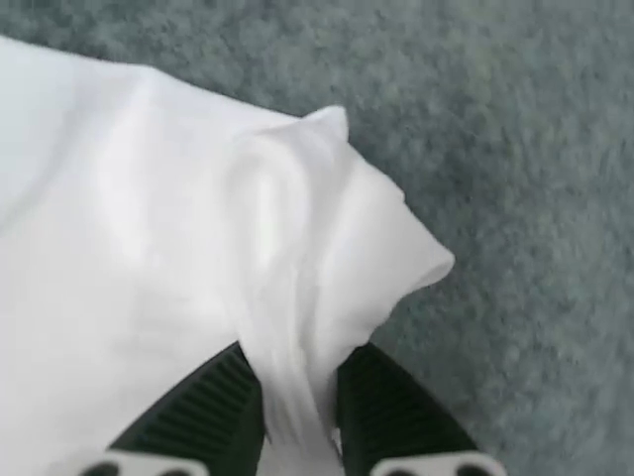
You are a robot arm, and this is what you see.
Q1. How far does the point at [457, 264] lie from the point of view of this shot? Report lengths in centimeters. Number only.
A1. 17.8

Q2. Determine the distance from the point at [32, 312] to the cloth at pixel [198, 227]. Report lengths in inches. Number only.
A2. 1.9

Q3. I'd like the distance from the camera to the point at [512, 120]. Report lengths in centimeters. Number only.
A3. 17.8

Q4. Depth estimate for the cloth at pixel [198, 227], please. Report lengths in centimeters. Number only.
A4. 12.6

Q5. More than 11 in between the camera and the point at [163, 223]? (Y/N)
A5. N

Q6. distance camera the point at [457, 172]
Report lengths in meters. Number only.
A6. 0.171

